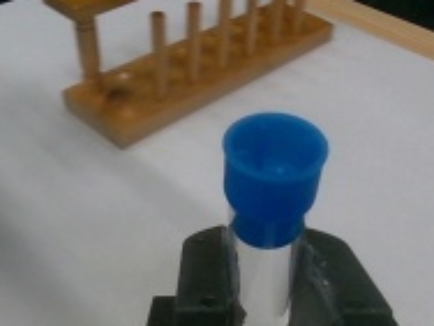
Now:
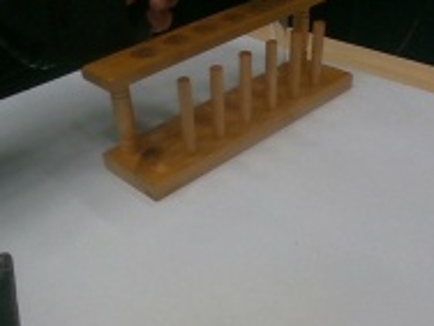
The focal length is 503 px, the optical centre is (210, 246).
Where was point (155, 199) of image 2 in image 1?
[121, 147]
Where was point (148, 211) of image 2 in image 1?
[114, 160]
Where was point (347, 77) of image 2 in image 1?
[328, 28]
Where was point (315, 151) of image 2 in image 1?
[292, 106]
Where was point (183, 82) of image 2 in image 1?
[158, 16]
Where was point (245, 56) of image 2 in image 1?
out of view
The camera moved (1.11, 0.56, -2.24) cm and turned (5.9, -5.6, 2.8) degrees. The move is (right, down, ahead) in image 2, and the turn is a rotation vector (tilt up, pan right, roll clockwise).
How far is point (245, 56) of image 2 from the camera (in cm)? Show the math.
In image 1: out of view, so can't triangulate
Estimated depth ≈ 37.3 cm
